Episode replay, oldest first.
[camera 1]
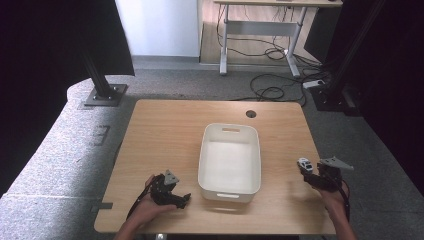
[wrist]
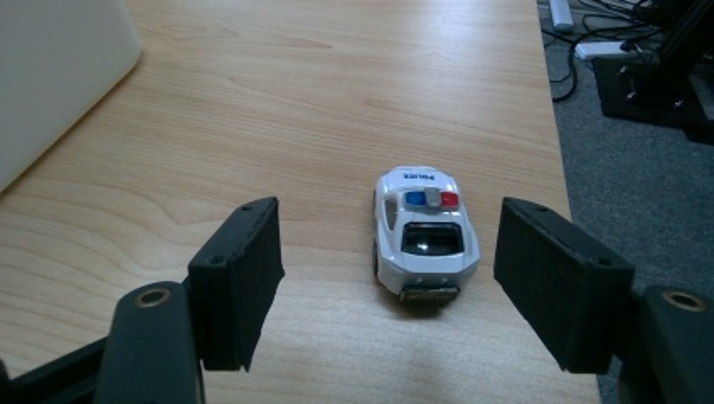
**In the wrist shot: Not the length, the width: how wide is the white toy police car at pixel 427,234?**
3.9 centimetres

